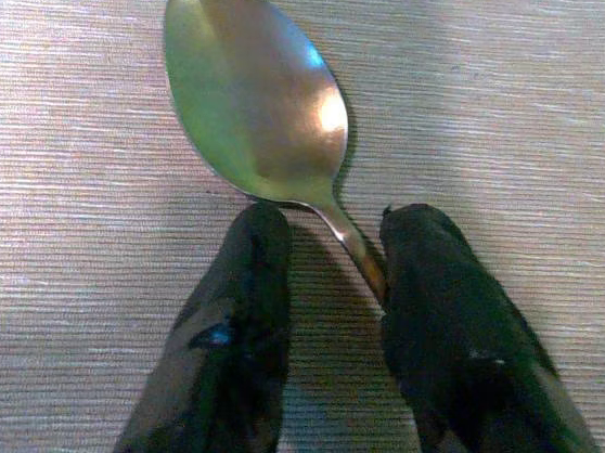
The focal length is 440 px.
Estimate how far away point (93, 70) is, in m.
0.115
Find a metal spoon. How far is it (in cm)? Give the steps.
Position in the image: (256, 94)
Edges: (229, 181), (342, 93)
Size in pixels = √((342 − 229)² + (181 − 93)²) = 143 px
Physical size ≈ 3.7 cm
Distance = focal length × physical size / size in pixels = 440 × 3.7 / 143 = 11.4 cm
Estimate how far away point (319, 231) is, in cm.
10.3
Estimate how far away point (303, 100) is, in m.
0.111
